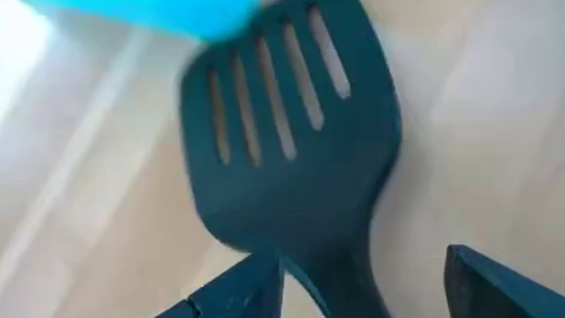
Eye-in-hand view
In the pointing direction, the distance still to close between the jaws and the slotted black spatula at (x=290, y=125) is 6 cm.
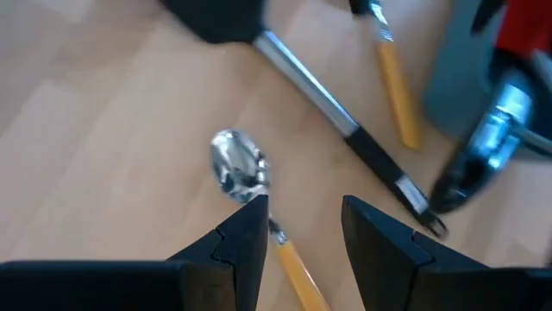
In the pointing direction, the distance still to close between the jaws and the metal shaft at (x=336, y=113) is 14 cm.
